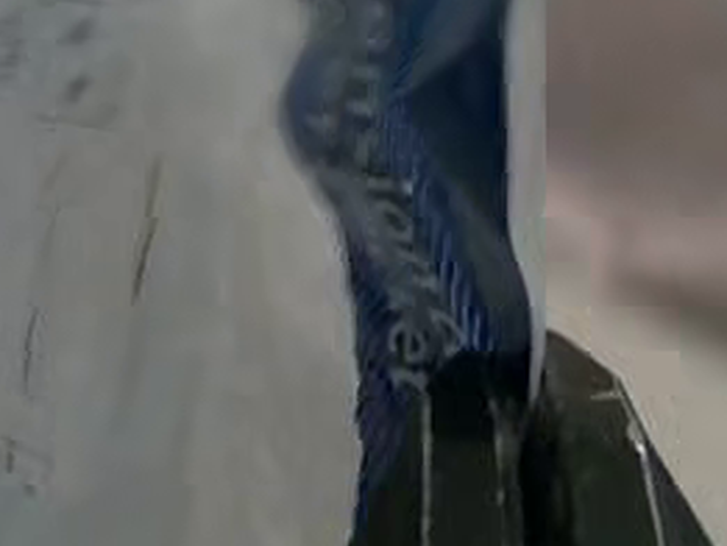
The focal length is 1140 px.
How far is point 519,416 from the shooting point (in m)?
0.09

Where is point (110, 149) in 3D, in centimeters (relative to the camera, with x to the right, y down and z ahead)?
(-3.3, -1.6, 15.0)

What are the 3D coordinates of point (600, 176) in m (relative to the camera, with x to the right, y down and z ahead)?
(0.090, -0.036, 0.428)

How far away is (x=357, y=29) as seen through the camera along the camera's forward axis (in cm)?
12.0

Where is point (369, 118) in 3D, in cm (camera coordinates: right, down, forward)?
(0.1, -1.5, 11.1)

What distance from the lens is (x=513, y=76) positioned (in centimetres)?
9.8

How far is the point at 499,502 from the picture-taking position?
0.252ft

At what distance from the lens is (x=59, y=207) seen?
0.15 m

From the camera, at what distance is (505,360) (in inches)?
3.61

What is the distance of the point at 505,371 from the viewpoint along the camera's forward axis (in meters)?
0.09

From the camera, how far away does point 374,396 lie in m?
0.11

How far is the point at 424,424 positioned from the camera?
0.269 ft
